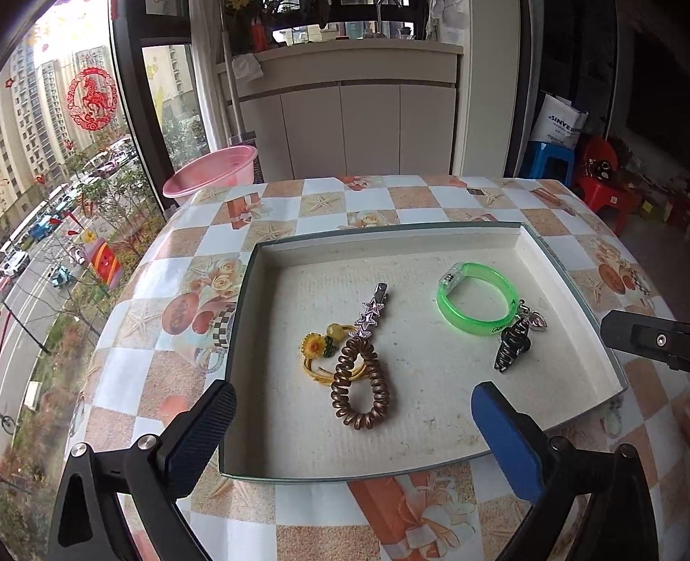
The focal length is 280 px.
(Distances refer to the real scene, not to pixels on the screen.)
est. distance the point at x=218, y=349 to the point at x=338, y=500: 15.3 centimeters
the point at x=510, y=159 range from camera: 122.8 centimeters
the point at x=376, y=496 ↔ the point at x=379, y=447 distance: 3.3 centimeters
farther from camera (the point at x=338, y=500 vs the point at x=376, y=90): the point at x=376, y=90
